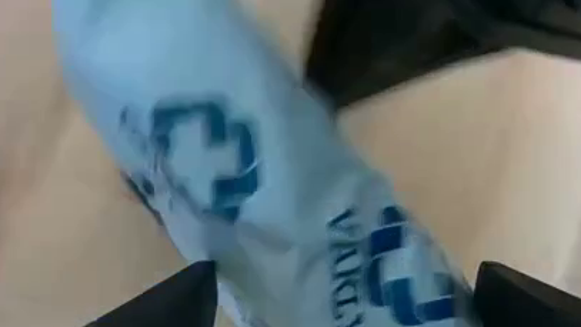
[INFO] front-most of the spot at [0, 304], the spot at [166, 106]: The spot at [166, 106].
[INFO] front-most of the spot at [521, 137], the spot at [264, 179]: The spot at [264, 179].
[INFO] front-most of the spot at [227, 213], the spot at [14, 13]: The spot at [227, 213].
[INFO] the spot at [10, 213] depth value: 20.4 centimeters.
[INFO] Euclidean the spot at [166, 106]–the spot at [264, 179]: 2.8 centimeters.
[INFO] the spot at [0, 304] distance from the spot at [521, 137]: 25.5 centimeters.
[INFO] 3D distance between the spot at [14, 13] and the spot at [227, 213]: 18.3 centimeters.
